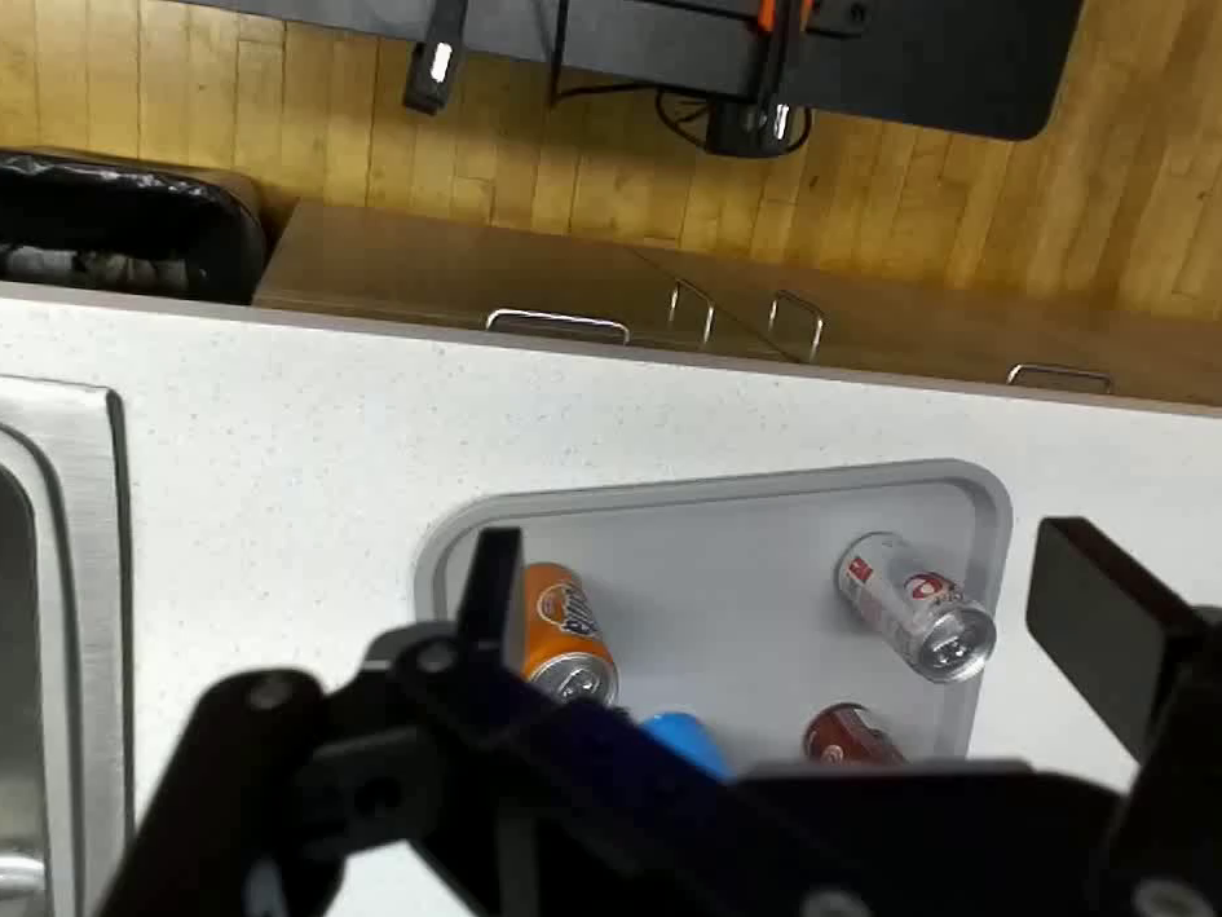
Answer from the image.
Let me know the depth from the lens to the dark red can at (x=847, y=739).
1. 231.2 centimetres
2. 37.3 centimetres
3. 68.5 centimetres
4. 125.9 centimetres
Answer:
3.
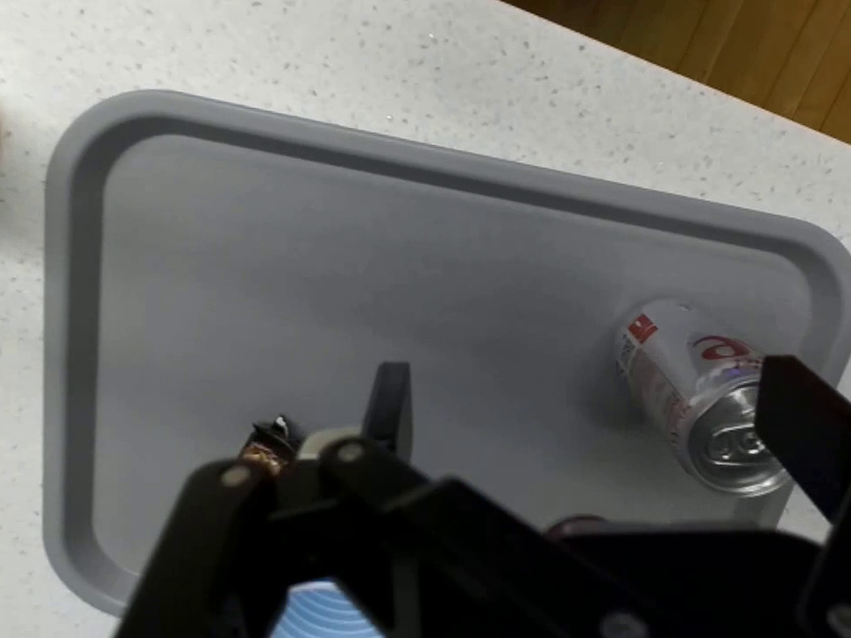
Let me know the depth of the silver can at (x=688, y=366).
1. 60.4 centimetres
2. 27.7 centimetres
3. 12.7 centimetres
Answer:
2.
